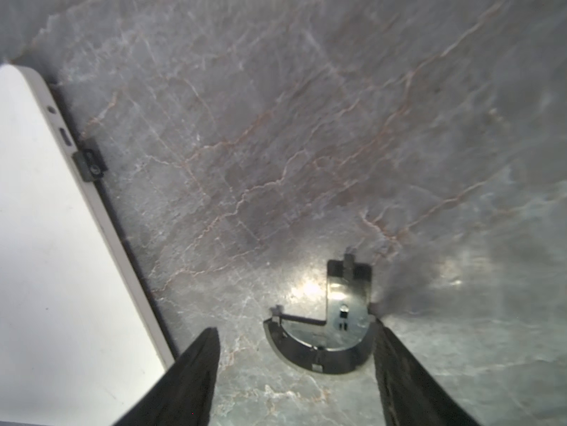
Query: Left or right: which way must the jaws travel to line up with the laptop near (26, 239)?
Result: Left.
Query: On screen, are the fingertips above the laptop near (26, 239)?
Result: No.
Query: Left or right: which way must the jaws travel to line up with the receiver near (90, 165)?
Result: Left.
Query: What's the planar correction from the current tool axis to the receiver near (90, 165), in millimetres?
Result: Left: 103 mm, up: 52 mm.
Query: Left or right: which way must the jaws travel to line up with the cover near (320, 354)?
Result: Right.
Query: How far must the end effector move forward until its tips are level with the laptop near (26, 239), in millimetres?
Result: Approximately 53 mm.
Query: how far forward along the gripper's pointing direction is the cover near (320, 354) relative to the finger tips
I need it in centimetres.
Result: Approximately 1.3 cm.
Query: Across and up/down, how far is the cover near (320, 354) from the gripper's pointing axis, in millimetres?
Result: Right: 12 mm, down: 26 mm.
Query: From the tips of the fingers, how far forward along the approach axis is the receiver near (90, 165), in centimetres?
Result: Approximately 5.2 cm.
